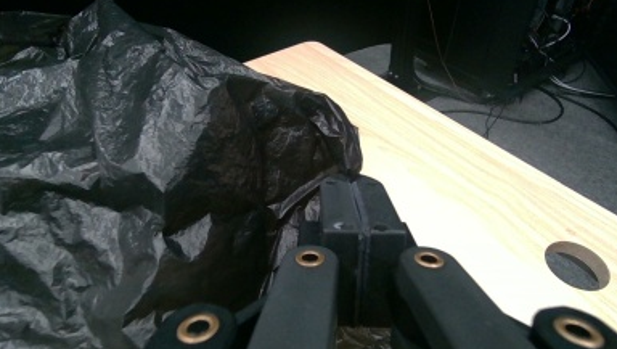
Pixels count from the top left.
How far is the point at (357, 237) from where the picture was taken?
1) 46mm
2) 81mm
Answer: 2)
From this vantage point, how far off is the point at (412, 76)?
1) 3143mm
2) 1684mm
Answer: 2)
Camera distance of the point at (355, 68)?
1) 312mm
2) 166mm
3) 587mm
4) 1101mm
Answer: 3)
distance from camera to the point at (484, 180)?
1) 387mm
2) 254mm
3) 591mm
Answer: 1)
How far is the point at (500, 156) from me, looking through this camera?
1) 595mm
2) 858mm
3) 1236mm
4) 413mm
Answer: 4)
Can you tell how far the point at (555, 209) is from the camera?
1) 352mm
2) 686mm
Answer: 1)
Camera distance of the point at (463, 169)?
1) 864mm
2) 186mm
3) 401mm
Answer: 3)
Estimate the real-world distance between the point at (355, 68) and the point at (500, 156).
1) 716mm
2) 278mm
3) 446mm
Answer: 2)
